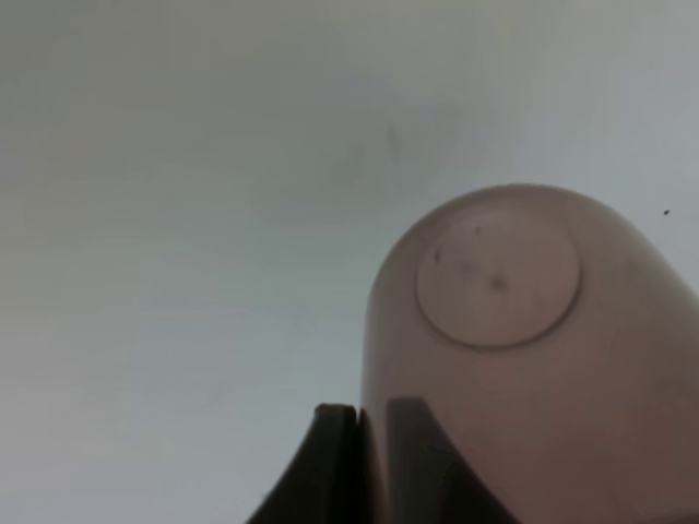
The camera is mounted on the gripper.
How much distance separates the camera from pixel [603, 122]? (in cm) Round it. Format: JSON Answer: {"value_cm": 21}
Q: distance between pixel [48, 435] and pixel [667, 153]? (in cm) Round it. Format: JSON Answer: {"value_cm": 24}
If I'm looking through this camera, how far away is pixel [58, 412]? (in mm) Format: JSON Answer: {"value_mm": 248}
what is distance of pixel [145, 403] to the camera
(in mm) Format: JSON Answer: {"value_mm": 248}
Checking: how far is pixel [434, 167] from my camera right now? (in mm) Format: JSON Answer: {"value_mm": 211}
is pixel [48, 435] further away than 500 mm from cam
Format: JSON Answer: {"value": false}
